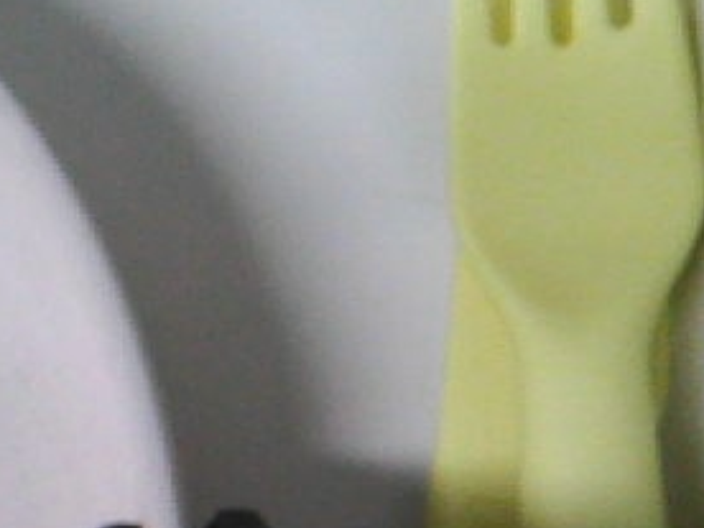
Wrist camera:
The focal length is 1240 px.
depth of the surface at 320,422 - 14.0 cm.
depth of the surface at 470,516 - 12.3 cm.
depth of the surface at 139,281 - 15.5 cm.
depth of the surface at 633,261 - 12.5 cm.
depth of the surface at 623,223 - 12.6 cm.
